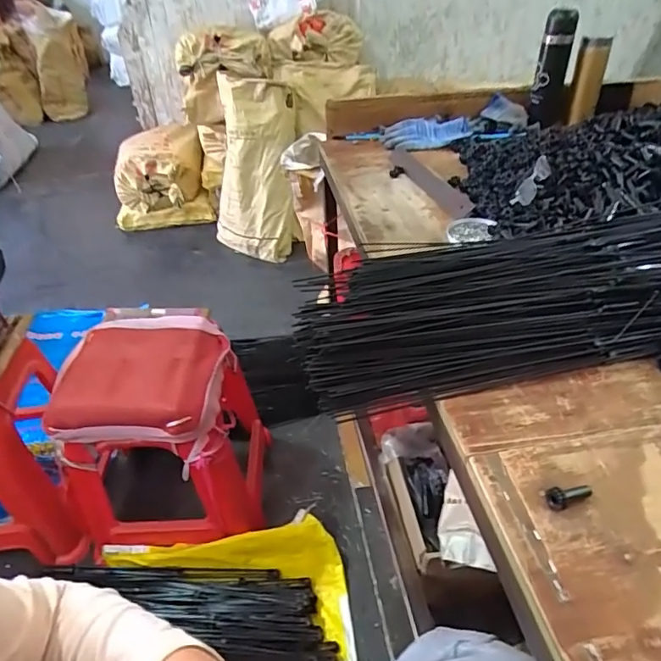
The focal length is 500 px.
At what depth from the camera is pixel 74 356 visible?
103.8 centimetres

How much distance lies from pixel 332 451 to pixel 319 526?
11.35 inches

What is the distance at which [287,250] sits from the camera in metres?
2.121

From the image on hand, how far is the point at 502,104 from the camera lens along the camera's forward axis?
3.655 feet

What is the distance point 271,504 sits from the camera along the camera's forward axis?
1.244 meters

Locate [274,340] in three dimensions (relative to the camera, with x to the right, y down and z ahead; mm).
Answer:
(-179, 31, 1602)

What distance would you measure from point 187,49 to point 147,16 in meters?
0.574

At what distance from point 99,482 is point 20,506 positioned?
150mm

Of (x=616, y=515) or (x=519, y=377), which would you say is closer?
(x=616, y=515)

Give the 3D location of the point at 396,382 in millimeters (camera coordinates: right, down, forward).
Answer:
(69, 55, 527)

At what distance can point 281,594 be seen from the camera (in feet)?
3.417

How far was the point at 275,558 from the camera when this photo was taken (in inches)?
42.87

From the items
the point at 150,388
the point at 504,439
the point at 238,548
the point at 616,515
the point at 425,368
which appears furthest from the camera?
the point at 238,548

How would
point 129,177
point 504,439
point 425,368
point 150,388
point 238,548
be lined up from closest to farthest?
point 504,439, point 425,368, point 150,388, point 238,548, point 129,177

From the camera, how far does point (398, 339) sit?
1.773 ft

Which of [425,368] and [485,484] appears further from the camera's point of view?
[425,368]

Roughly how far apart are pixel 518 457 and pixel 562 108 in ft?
3.124

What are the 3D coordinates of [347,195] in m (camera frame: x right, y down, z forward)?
(0.030, -0.248, 0.923)

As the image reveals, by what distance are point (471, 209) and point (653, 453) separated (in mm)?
472

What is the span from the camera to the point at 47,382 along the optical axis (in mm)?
1147

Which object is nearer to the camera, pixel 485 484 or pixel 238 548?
pixel 485 484

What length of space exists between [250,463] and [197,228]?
1366 mm

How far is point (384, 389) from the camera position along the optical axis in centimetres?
52.2
